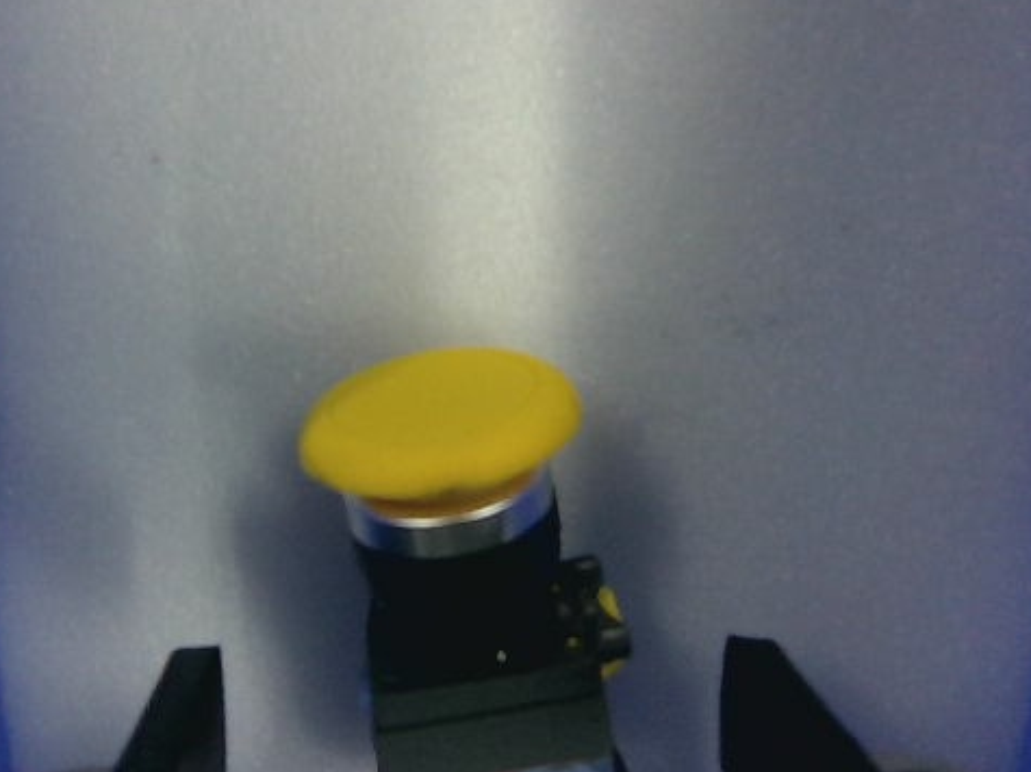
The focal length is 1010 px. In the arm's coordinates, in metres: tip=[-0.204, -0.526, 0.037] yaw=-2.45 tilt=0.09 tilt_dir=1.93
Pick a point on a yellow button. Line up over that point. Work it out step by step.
Yellow button: at (437, 423)
Going straight down, the gripper lands at: (469, 683)
Offset right in the picture ≈ -0.005 m
Offset up in the picture ≈ 0.047 m
Picture right, in the arm's axes = (cos(yaw), sin(yaw)) = (cos(-2.45), sin(-2.45)) = (-0.770, -0.638)
Picture up, in the arm's axes = (-sin(yaw), cos(yaw)) = (0.638, -0.770)
Move = offset right · picture right + offset up · picture up = -0.005 · (-0.770, -0.638) + 0.047 · (0.638, -0.770) = (0.034, -0.033) m
New position = tip + move = (-0.204, -0.526) + (0.034, -0.033) = (-0.170, -0.559) m
Distance to move = √(0.034² + (-0.033)²) = 0.047 m
Lined up before the move (within 0.02 m)? 0.047 ≥ 0.02, so no
